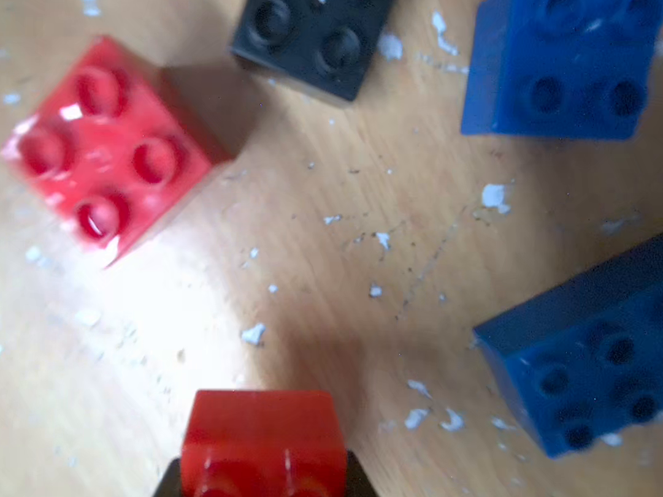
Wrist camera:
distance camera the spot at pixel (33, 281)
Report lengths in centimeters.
About 11.4 centimeters

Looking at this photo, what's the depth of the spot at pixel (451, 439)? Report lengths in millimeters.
About 143 millimeters

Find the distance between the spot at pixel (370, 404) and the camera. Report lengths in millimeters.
About 137 millimeters

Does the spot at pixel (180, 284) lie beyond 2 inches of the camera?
Yes

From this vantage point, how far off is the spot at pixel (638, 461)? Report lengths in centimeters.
About 15.2 centimeters

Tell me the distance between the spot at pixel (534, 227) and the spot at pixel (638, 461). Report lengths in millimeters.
About 81 millimeters

